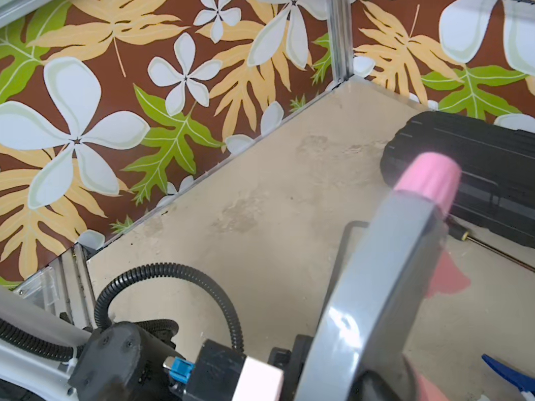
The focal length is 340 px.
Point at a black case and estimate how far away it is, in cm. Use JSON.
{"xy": [531, 177], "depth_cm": 44.5}
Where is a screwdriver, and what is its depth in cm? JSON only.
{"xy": [460, 232], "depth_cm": 48.7}
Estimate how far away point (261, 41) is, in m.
0.713
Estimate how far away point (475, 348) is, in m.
0.408
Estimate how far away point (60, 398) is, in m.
0.268
